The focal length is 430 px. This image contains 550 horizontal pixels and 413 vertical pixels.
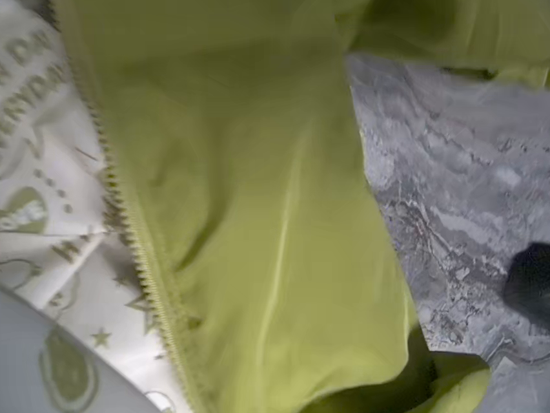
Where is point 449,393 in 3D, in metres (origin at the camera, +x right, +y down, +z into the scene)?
(0.090, 0.094, 0.247)

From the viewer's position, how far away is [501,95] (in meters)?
0.411

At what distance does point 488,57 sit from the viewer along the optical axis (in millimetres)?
291

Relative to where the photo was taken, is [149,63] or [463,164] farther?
[463,164]

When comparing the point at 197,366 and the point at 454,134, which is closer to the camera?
the point at 197,366

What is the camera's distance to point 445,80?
0.370 metres

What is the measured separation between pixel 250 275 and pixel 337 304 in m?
0.058

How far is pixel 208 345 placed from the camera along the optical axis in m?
0.186

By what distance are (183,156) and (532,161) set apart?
14.09 inches

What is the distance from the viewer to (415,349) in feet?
0.904

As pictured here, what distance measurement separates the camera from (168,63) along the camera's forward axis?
0.193 m

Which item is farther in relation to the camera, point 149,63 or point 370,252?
point 370,252

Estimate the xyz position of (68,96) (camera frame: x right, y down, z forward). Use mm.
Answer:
(-85, -42, 168)

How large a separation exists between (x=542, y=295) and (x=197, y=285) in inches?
4.68

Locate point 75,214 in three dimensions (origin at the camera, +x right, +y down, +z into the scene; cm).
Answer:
(-8.8, 0.3, 17.7)

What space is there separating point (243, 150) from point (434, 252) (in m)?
0.203

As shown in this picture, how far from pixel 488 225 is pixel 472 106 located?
0.090 meters

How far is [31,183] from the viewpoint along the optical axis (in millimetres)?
162

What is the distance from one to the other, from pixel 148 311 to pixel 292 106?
0.387 ft

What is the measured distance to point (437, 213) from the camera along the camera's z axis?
0.355 m

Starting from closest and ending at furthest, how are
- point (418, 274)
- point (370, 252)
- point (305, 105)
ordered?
point (305, 105) → point (370, 252) → point (418, 274)

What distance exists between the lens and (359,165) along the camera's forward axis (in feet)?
0.848

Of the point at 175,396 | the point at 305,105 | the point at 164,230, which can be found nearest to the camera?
the point at 164,230
